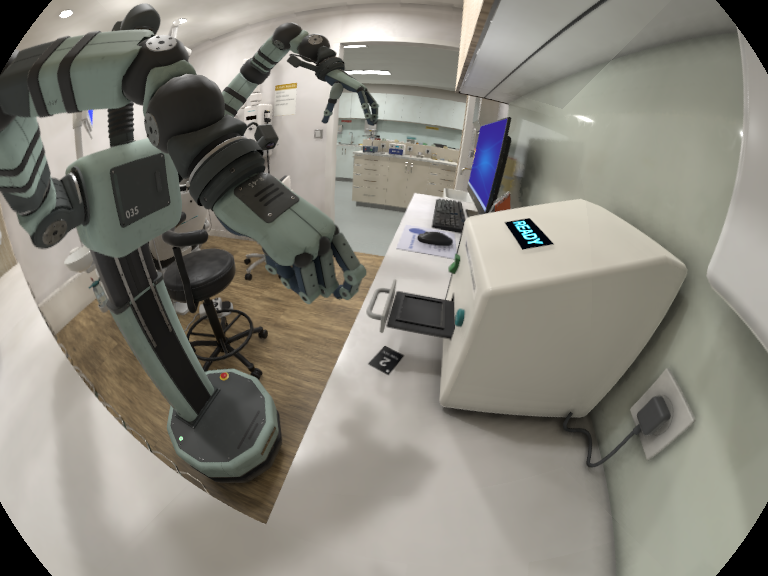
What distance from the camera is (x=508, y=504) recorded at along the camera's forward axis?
8.49 inches

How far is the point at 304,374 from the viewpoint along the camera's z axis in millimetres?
1406

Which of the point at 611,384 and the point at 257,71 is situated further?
the point at 257,71

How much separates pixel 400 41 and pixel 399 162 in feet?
6.964

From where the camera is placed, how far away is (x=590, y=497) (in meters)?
0.197

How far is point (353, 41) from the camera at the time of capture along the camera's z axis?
5.051ft

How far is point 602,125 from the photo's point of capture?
339mm

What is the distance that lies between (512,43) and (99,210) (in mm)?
935

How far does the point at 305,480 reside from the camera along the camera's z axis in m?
0.237

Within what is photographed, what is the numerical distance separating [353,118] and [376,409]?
6.790m

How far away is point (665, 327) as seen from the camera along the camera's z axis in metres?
0.199

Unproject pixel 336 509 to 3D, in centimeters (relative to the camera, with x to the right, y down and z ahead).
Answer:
(-5.1, 23.9, 21.2)

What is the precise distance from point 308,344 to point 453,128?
5839 mm

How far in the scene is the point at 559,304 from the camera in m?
0.215

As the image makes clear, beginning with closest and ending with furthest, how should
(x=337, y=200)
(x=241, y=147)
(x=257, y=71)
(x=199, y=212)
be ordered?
(x=241, y=147) → (x=257, y=71) → (x=199, y=212) → (x=337, y=200)

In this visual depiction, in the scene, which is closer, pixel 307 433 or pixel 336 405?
pixel 307 433

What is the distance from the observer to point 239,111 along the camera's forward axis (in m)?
2.014

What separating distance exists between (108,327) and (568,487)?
9.215ft

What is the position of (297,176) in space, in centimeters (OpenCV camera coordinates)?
(-83.9, -108.1, 232.2)

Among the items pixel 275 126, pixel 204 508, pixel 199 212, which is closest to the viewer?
pixel 204 508

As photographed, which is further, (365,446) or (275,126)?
(275,126)

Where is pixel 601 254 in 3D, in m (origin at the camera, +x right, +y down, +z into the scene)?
(0.224, -0.035, 0.207)

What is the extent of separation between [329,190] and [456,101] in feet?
15.526
